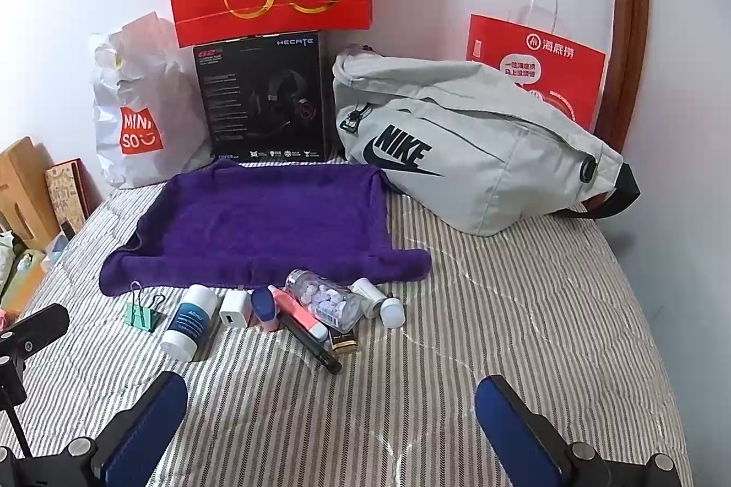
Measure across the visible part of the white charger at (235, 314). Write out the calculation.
Actual size ≈ 3.9 cm
Opposite edges: (235, 290), (235, 328)
Size in pixels = 328 - 290 = 38 px
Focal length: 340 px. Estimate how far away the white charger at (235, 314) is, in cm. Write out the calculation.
Distance = focal length × actual size / size in pixels = 340 × 3.9 / 38 = 34.9 cm
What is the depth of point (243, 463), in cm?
24.1
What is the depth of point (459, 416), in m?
0.259
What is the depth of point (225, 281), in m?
0.368
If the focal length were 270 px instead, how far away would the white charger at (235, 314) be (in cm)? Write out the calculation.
Distance = focal length × actual size / size in pixels = 270 × 3.9 / 38 = 27.7 cm
